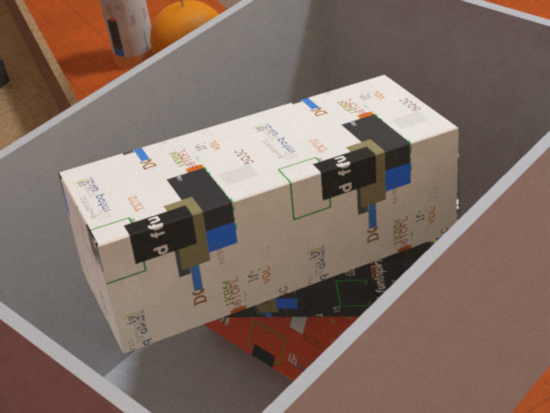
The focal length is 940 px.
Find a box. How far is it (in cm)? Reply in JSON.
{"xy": [259, 206], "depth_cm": 48.3}
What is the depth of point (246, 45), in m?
0.679
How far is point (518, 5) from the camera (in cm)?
105.5
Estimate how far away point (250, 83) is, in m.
0.699
